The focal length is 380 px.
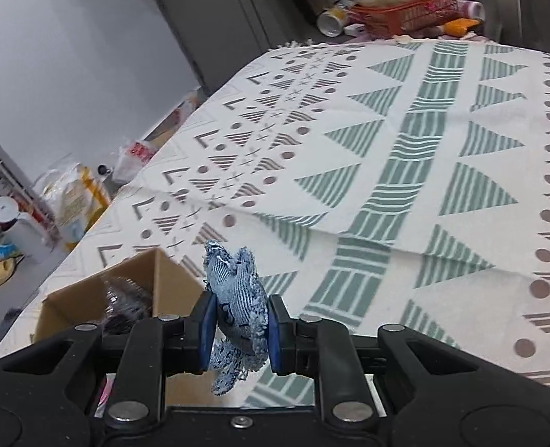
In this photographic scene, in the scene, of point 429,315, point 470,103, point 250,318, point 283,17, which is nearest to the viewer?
point 250,318

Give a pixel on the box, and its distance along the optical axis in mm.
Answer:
(133,275), 329 mm

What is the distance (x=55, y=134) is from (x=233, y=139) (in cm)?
103.6

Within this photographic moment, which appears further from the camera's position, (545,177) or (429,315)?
(545,177)

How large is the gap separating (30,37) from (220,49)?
0.791 meters

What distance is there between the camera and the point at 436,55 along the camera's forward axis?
1.668 ft

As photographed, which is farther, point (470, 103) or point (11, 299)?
point (11, 299)

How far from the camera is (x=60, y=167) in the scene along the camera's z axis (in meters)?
1.174

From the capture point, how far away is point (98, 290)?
1.105 ft

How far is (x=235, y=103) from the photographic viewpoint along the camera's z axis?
2.038 feet

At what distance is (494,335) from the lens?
0.792ft

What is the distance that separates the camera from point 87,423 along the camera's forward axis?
4.9 cm

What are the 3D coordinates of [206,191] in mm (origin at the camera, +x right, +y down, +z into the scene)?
(-92, -42, 505)

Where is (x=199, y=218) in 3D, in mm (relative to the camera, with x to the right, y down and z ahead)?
(-91, -6, 458)

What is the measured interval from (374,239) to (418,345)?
0.261 metres

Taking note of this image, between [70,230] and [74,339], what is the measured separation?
1316 millimetres

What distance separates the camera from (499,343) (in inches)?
9.32

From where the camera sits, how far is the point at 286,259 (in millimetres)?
375
